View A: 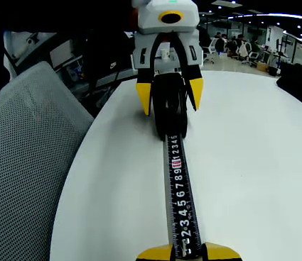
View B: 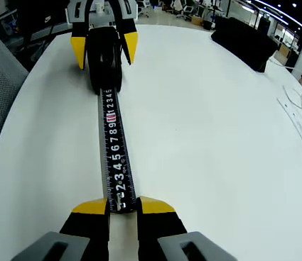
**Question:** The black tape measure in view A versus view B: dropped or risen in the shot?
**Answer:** Dropped.

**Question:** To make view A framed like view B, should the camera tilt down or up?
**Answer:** Down.

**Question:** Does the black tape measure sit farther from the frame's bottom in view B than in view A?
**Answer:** Yes.

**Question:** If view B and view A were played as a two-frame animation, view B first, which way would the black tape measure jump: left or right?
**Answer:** Right.

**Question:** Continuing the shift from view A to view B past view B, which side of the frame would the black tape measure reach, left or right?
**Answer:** Left.

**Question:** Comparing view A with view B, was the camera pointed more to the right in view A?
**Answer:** No.

